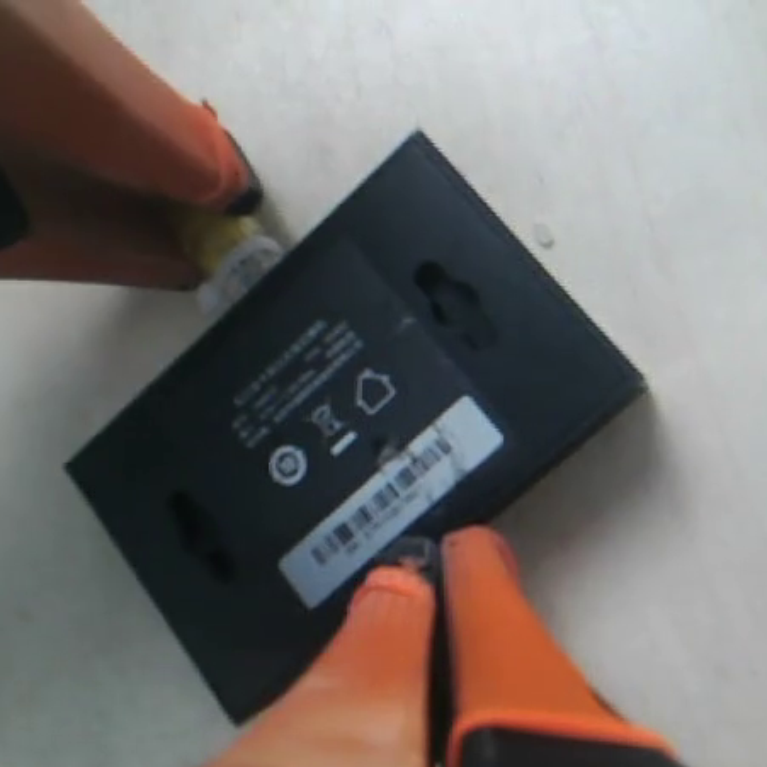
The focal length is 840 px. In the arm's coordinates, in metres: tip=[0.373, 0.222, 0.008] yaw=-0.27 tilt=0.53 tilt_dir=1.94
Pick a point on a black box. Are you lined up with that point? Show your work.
Black box: at (409, 373)
Spot straight below the gripper: (481, 569)
Error right in the image ≈ -0.004 m
Error up in the image ≈ 0.031 m
Image right, in the arm's axes = (cos(yaw), sin(yaw)) = (cos(-0.27), sin(-0.27)) = (0.964, -0.267)
Image up, in the arm's axes = (-sin(yaw), cos(yaw)) = (0.267, 0.964)
Move = error right * image right + error up * image up = -0.004 * (0.964, -0.267) + 0.031 * (0.267, 0.964) = (0.004, 0.031) m
Target = tip + move = (0.373, 0.222) + (0.004, 0.031) = (0.377, 0.253) m
Length of the move = sqrt(0.004^2 + 0.031^2) = 0.031 m
Lined up (within 0.02 m)? 0.031 >= 0.02, so no
